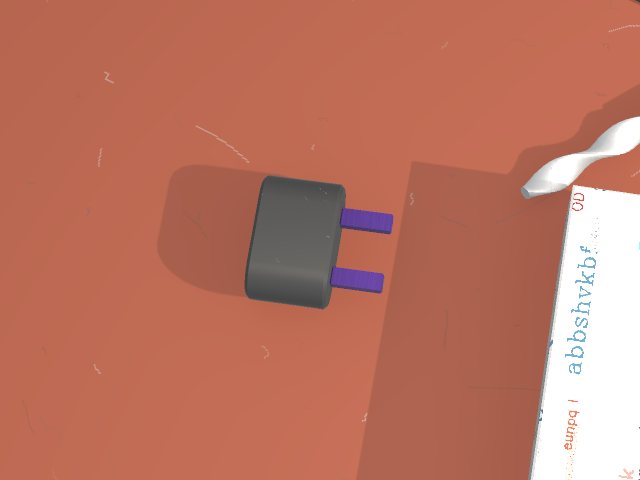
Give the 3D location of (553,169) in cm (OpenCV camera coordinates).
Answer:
(8.3, -2.5, 57.7)

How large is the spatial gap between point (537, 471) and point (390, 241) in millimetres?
108

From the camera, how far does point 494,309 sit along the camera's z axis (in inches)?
22.49

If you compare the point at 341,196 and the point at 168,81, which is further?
the point at 168,81

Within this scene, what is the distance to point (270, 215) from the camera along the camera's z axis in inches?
22.20

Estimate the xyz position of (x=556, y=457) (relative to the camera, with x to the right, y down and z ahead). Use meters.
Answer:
(0.076, 0.070, 0.517)

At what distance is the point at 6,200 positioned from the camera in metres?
0.60

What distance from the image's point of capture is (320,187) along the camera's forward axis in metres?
0.57

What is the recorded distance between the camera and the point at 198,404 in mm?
569

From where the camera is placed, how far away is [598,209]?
0.54 metres

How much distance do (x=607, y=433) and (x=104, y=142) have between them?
21.5 centimetres

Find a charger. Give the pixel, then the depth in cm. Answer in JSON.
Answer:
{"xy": [305, 243], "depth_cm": 56.0}

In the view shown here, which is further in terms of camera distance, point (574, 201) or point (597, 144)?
point (597, 144)

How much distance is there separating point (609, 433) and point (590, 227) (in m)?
0.07

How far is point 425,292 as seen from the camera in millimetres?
575

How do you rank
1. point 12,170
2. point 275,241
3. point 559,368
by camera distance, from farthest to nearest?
point 12,170 → point 275,241 → point 559,368

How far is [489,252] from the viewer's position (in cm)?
57.8
